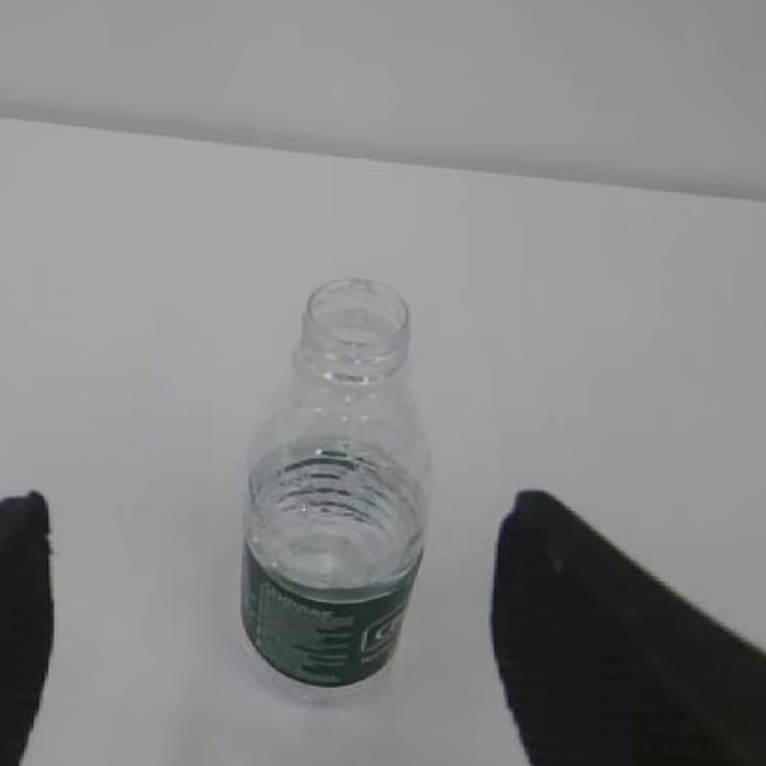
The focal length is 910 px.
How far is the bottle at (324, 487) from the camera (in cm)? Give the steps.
True size ≈ 5.6 cm
Opposite edges: (248, 484), (423, 491)
Size in the image = √((423 − 248)² + (491 − 484)²) = 175 px
Depth = focal length × true size / size in the image = 910 × 5.6 / 175 = 29.1 cm
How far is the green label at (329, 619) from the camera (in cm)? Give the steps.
True size ≈ 5.6 cm
Opposite edges: (243, 611), (399, 627)
Size in the image = √((399 − 243)² + (627 − 611)²) = 157 px
Depth = focal length × true size / size in the image = 910 × 5.6 / 157 = 32.5 cm
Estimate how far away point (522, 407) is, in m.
0.47
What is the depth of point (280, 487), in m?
0.29
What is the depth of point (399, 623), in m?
0.33
